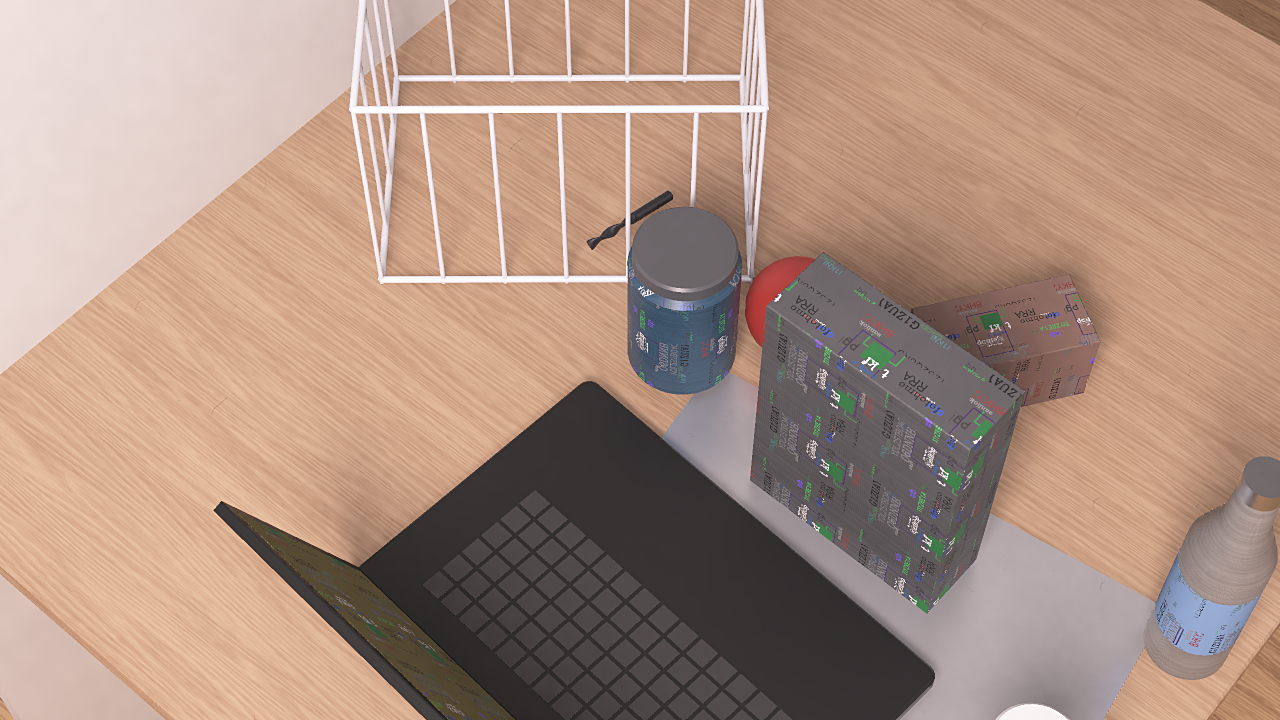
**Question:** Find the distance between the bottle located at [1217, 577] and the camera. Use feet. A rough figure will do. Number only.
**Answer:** 4

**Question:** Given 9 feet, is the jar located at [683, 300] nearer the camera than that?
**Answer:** yep

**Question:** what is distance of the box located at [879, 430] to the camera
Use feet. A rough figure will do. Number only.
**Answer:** 5

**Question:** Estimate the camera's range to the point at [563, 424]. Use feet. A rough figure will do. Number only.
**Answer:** 5

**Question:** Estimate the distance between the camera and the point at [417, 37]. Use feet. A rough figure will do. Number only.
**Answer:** 6

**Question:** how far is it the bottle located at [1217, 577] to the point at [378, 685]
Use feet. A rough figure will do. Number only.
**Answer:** 2

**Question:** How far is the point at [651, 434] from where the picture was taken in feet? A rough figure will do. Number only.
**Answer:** 5

